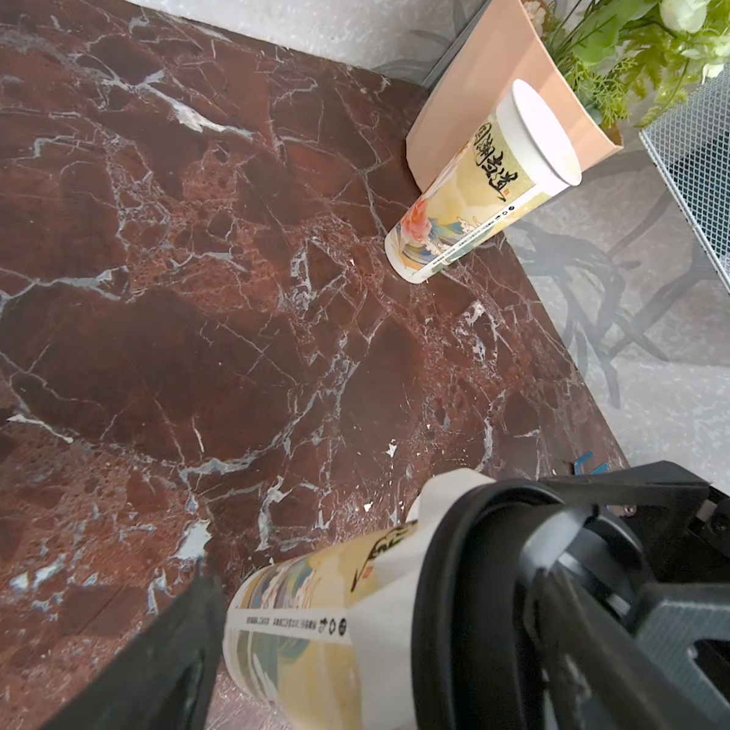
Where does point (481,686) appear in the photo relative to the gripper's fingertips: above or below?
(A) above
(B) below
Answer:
(B)
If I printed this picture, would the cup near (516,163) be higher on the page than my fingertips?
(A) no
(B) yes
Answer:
(B)
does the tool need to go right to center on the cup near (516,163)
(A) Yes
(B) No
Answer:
(A)
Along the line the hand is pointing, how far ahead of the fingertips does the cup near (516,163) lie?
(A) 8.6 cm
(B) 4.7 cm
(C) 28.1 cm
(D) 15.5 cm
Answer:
(C)
